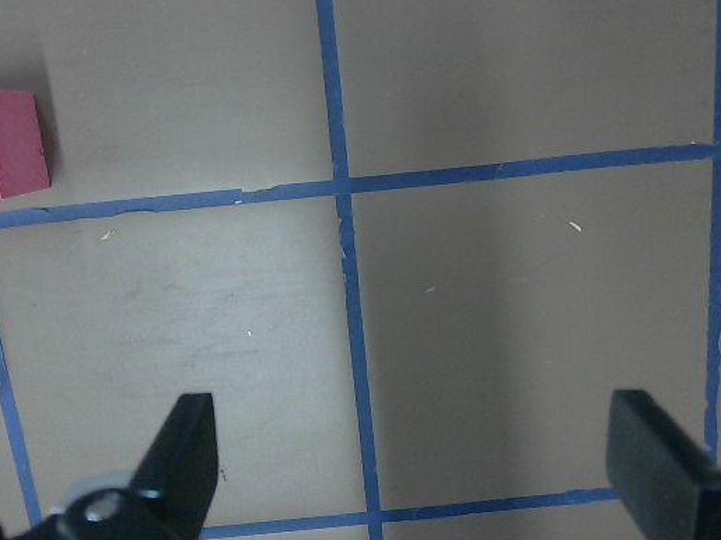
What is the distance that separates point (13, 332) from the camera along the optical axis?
0.437 metres

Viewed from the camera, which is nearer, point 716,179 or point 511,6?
point 511,6

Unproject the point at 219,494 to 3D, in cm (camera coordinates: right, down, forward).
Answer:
(-10.0, 15.9, 47.0)

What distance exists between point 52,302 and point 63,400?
0.070 metres

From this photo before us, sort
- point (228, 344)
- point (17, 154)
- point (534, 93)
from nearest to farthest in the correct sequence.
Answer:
1. point (17, 154)
2. point (534, 93)
3. point (228, 344)

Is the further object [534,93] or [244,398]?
[244,398]

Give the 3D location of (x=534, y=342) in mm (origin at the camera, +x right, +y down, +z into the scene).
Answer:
(117, 48, 442)

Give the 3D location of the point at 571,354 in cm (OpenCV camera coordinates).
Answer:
(14.3, 5.7, 44.4)

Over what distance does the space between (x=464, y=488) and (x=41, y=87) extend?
15.18 inches

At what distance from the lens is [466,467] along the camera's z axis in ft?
1.530

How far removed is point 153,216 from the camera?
41.7cm

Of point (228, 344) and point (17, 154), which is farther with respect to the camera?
point (228, 344)

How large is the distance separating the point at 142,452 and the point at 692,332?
1.263 ft

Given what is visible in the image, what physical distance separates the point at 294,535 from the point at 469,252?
0.240 m

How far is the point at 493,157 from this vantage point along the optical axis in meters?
0.409

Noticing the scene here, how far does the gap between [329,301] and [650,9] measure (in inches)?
10.54

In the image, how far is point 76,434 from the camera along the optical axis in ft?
1.499

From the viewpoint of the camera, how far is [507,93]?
0.399 metres

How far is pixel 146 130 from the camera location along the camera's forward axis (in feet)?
1.323

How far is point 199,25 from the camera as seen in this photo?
38.7 cm

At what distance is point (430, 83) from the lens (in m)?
0.397

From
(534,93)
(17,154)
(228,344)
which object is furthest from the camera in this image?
(228,344)

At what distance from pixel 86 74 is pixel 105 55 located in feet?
0.056
